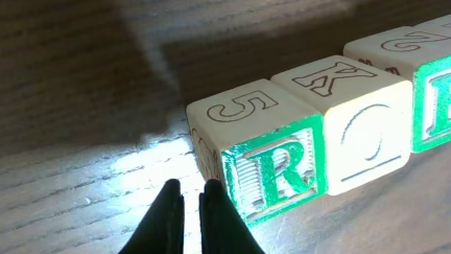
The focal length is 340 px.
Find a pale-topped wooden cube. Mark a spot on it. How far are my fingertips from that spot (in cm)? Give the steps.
Where the fingertips would meet: at (185, 199), depth ≈ 9.5 cm
Pale-topped wooden cube: at (257, 131), depth ≈ 8.7 cm
Forward = object depth - fingertip depth = 8.7 - 9.5 = -0.8 cm
Right of the fingertips ≈ 1.8 cm
Down from the fingertips ≈ -2.0 cm
Straight-line distance = √(forward² + right² + down²) = √((-0.8)² + 1.8² + (-2.0)²) = 2.8 cm
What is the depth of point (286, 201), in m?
0.091
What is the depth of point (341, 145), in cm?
9.2
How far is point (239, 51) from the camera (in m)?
0.110
